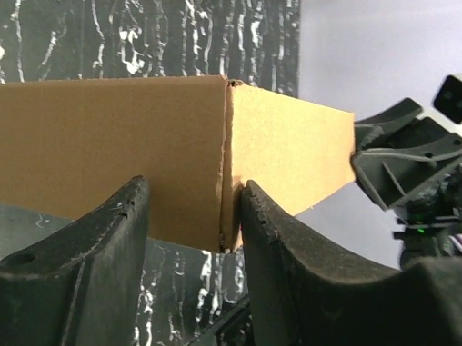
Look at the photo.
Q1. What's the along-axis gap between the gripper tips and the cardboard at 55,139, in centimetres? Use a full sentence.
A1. The gripper's remaining advance to be level with the cardboard at 55,139 is 2.7 centimetres.

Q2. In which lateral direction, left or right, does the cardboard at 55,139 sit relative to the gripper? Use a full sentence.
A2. In this image, the cardboard at 55,139 sits on the gripper's left.

